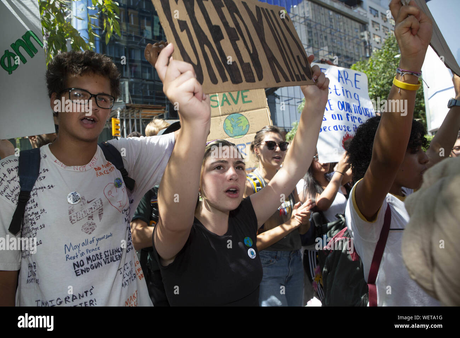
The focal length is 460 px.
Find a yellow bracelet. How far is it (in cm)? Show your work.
Position in the image: (406, 85)
Edges: (392, 82), (419, 87)
Span in the image = √((419 − 392)² + (87 − 82)²) = 27 px
Real span ≈ 6.6 cm
Distance = focal length × real span ÷ span in the image = 460 × 6.6 ÷ 27 = 112.4 cm
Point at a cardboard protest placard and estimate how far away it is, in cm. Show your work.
Position in the image: (343, 110)
Edges: (331, 161), (352, 70)
Span in the image = √((352 − 331)² + (161 − 70)²) = 93 px
Real span ≈ 47.7 cm
Distance = focal length × real span ÷ span in the image = 460 × 47.7 ÷ 93 = 235.9 cm
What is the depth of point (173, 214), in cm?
99.3
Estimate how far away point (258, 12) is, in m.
1.131
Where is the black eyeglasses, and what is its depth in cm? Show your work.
Position in the image: (87, 96)
Edges: (61, 91), (113, 103)
Span in the image = √((113 − 61)² + (103 − 91)²) = 53 px
Real span ≈ 13.9 cm
Distance = focal length × real span ÷ span in the image = 460 × 13.9 ÷ 53 = 120.6 cm
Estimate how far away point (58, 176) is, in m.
1.123
